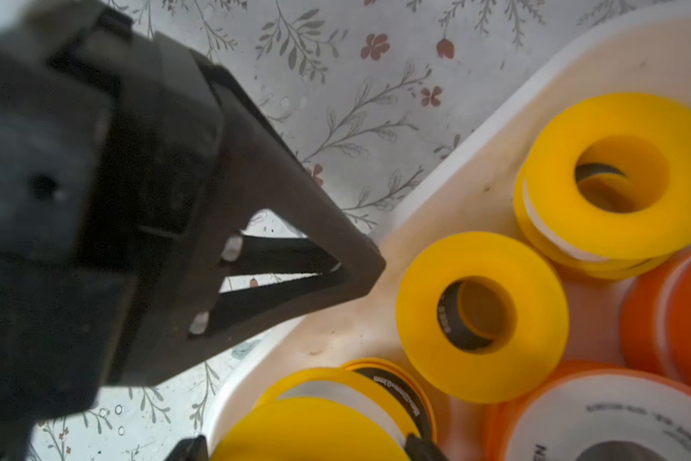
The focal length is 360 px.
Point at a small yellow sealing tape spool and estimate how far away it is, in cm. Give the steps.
Pixel: (637, 134)
Edge pixels: (626, 93), (628, 259)
Size in pixels = √((628 − 626)² + (259 − 93)²) = 166 px
Physical size ≈ 5.6 cm
Depth = focal length × physical size ÷ size in pixels = 360 × 5.6 ÷ 166 = 12.1 cm
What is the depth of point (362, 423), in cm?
8.5
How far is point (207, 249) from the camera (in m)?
0.07
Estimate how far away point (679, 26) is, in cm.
12.4
